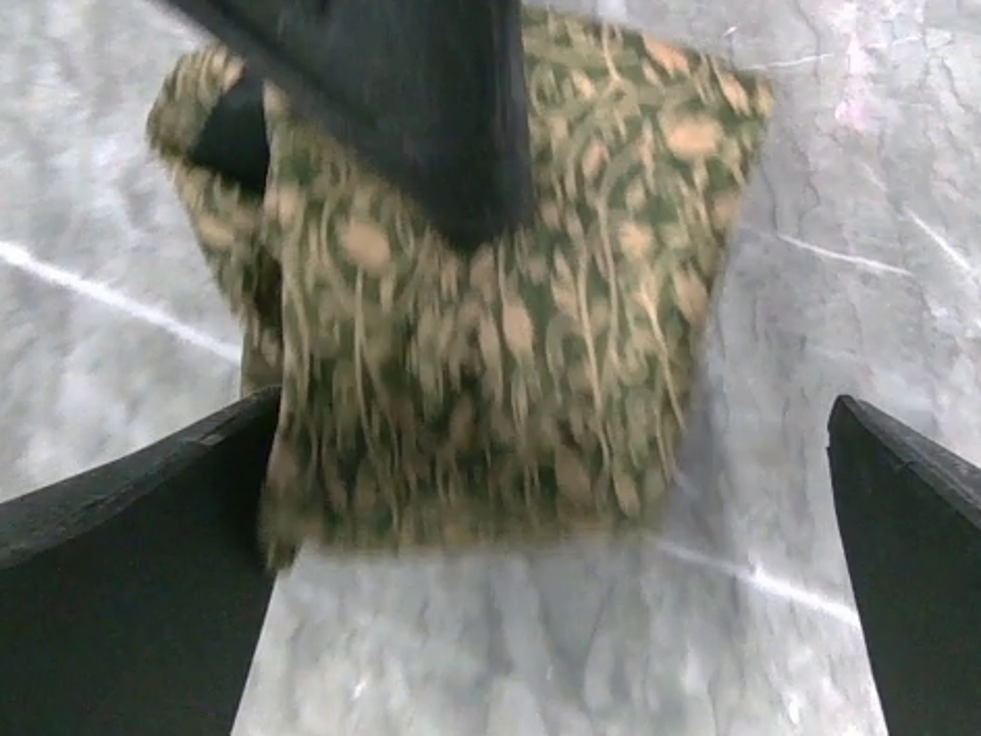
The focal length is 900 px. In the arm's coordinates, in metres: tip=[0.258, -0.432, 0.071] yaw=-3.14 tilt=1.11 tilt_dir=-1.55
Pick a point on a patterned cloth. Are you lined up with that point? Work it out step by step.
Patterned cloth: pixel (481, 371)
Where the gripper would land if lowered straight down: (568, 414)
Error right in the picture ≈ -0.009 m
Error up in the picture ≈ 0.002 m
Picture right, in the arm's axes = (cos(yaw), sin(yaw)) = (cos(-3.14), sin(-3.14)) = (-1.000, -0.002)
Picture up, in the arm's axes = (-sin(yaw), cos(yaw)) = (0.002, -1.000)
Move = error right × picture right + error up × picture up = -0.009 × (-1.000, -0.002) + 0.002 × (0.002, -1.000) = (0.009, -0.002) m
Target = tip + move = (0.258, -0.432) + (0.009, -0.002) = (0.267, -0.434) m
Distance to move = √(0.009² + (-0.002)²) = 0.009 m
Lined up (within 0.02 m)? 0.009 < 0.02, so yes
